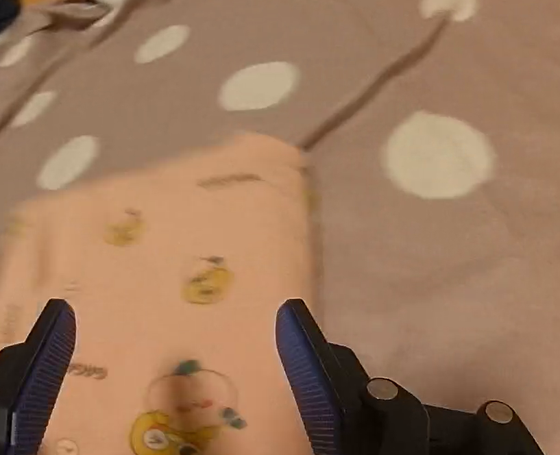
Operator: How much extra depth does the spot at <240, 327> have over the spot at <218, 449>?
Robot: Something like 2.8 cm.
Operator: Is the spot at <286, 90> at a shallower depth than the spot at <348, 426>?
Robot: No.
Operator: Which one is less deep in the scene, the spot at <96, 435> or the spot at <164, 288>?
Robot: The spot at <96, 435>.
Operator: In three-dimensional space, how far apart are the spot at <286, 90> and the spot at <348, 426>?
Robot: I'd say 26.7 cm.
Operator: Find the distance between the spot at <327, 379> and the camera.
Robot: Somewhere near 8.3 cm.
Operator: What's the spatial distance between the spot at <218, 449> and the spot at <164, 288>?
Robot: Around 7.6 cm, point to point.
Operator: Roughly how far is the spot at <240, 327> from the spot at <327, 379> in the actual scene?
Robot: About 8.6 cm apart.
